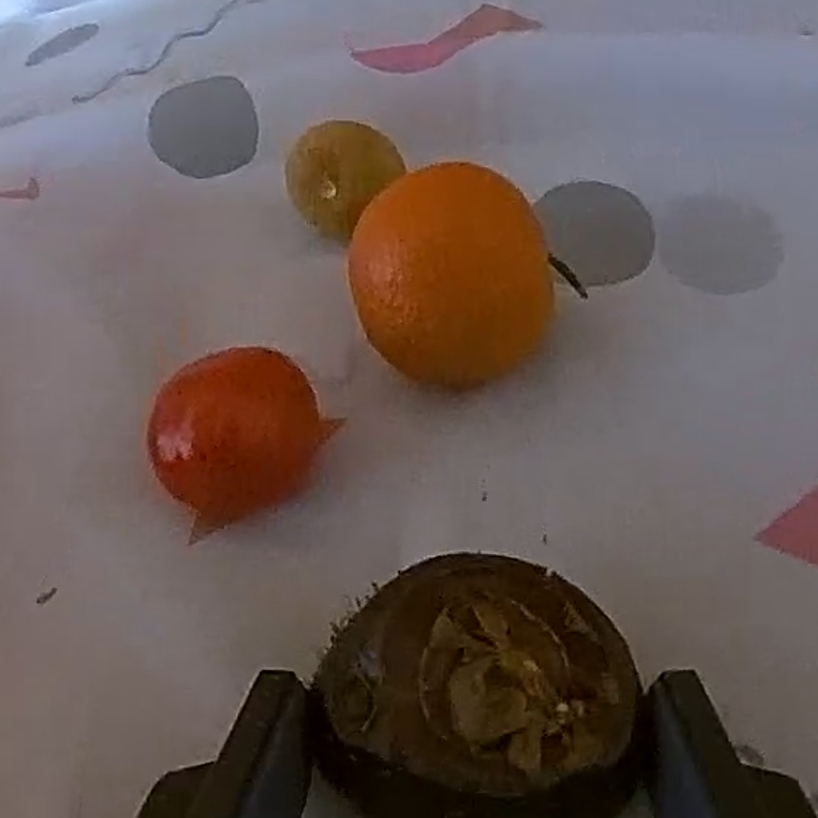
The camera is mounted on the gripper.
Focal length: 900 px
I'd like the distance from the camera to the orange fruit @ (452,273). Measure in inches.
The depth is 5.7 inches.
Can you estimate how wide the red fruit @ (235,430) actually is? Measure in inches.
1.2 inches, roughly.
Given the dark brown fruit @ (481,727) and the small yellow-brown fruit @ (345,178), return the one closer to the camera.
Going with the dark brown fruit.
